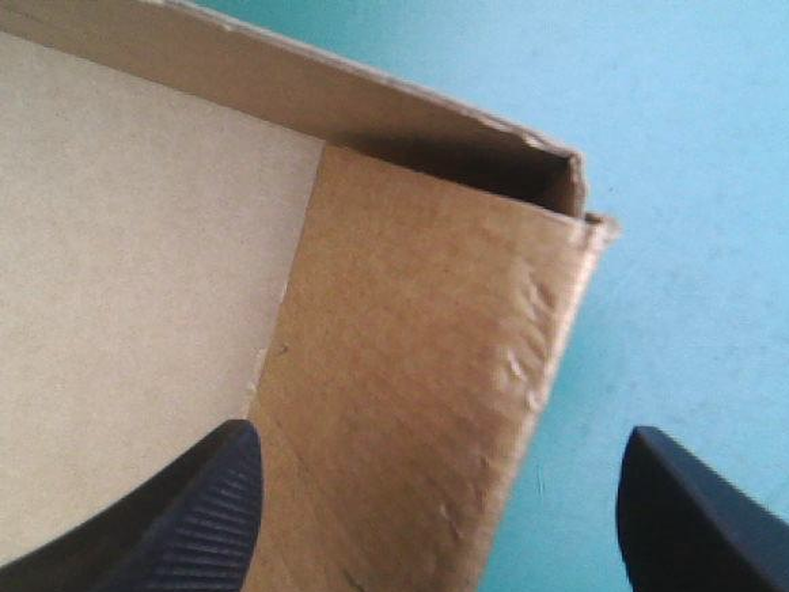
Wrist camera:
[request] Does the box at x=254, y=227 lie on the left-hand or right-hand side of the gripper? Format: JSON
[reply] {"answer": "left"}
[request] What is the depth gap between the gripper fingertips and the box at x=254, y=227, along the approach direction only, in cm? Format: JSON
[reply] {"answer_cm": 9.5}
